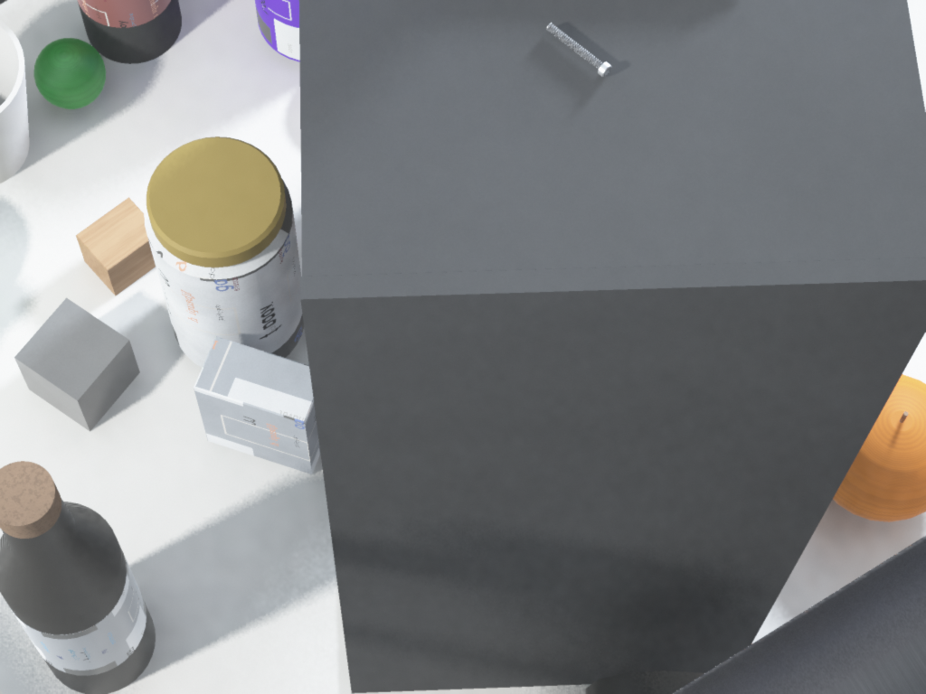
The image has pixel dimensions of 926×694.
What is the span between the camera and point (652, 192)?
626 millimetres

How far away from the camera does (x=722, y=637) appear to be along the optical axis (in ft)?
3.217

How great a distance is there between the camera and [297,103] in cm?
120.1

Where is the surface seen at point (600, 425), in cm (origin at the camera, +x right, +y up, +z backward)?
(5.0, -2.9, -71.4)

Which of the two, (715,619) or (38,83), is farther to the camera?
(38,83)

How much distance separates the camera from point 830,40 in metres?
0.652

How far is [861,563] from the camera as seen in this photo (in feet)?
3.560

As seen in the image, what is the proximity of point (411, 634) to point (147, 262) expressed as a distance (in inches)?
12.27

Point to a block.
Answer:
(78, 364)

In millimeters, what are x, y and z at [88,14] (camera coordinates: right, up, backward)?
(-226, 200, -1176)

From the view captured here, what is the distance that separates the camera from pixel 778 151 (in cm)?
63.3

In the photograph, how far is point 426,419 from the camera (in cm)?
70.2

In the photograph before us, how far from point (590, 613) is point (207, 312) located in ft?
0.881

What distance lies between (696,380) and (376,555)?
21.3 cm

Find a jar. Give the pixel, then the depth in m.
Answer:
(225, 248), 0.989 m

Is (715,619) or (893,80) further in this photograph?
(715,619)

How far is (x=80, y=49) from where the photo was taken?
1167 millimetres

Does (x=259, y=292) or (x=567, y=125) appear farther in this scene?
(x=259, y=292)

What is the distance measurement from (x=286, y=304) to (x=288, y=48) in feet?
0.667
